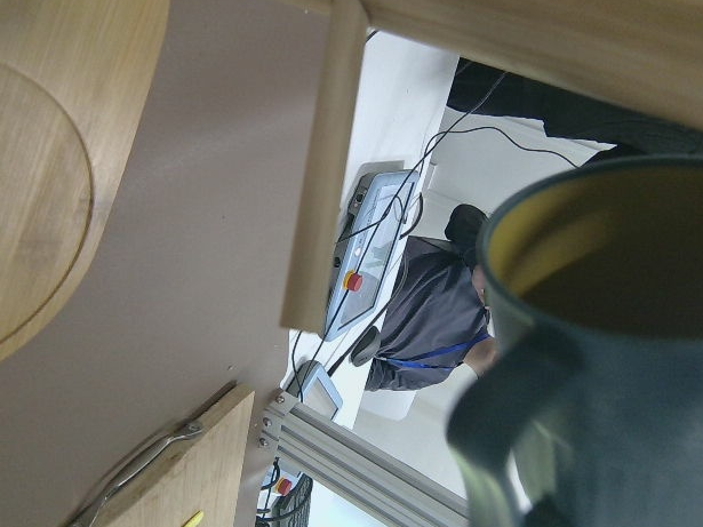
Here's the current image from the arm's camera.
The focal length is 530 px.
Estimate the distance that separates the cup at column 599, row 352 and the spot at pixel column 18, row 175. [millimeters] Just the number. -> 204
I want to know how far the cup at column 599, row 352 is from the camera. [millimeters] Just the number. -> 136
Distance of the peg at column 320, row 159 from the lens? [millimeters] Just the number. -> 127
Which object, the spot at pixel column 590, row 366 or the spot at pixel column 169, row 126, has more distance to the camera? -> spot at pixel column 169, row 126
How far does the spot at pixel column 184, row 68 lie from the point of view of this shot? [millimeters] Just the number. -> 259
